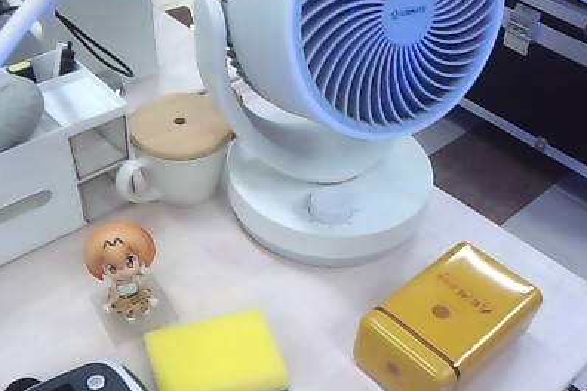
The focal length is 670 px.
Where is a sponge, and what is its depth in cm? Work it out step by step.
Pixel: (221, 362)
Edge pixels: (155, 377), (276, 347)
Apparent size = sqrt((276 - 155)**2 + (377 - 347)**2) = 125 px
Actual size ~ 9.8 cm
Distance from the camera = focal length * actual size / apparent size = 670 * 9.8 / 125 = 52.5 cm
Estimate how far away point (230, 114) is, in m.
0.589
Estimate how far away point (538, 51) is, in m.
1.770
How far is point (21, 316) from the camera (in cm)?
59.7
